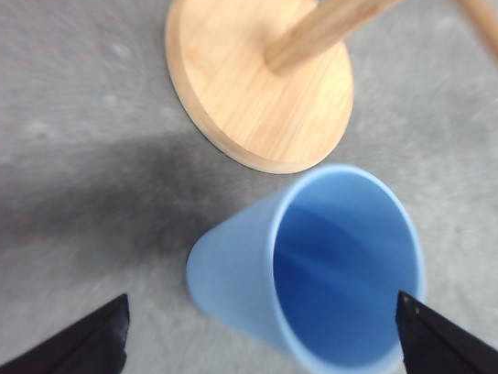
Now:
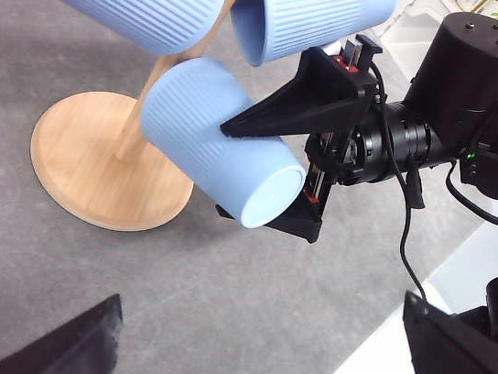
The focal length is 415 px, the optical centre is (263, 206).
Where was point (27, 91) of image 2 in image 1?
out of view
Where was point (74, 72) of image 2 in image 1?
out of view
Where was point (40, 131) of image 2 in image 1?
[183, 5]
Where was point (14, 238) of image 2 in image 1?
[128, 150]
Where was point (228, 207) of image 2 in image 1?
moved
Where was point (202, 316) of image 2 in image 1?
hidden
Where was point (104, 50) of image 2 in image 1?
out of view
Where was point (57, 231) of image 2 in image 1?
[180, 152]
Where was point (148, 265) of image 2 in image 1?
hidden
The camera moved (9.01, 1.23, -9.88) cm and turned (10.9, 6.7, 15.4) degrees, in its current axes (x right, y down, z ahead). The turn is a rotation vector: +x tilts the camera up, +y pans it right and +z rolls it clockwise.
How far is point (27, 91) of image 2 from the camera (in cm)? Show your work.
Match in image 1: out of view, so can't triangulate
Estimated depth ≈ 39.1 cm
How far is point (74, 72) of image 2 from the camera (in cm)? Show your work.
Match in image 1: out of view, so can't triangulate
Estimated depth ≈ 43.0 cm
